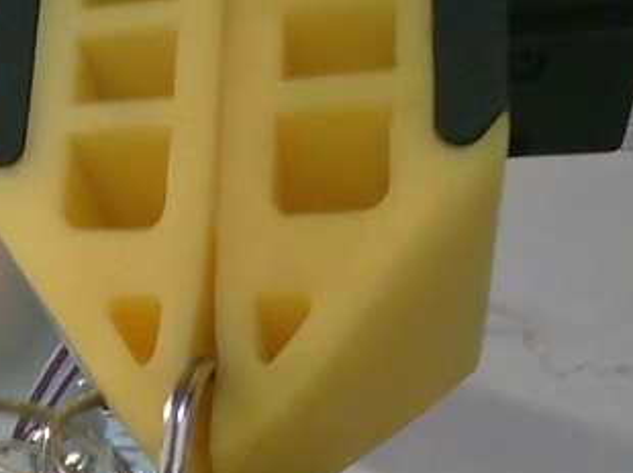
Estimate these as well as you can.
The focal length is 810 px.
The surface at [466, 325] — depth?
81 mm.
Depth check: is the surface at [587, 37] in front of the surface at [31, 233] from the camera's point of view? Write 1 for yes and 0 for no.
0
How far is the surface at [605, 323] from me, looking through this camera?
538 mm.
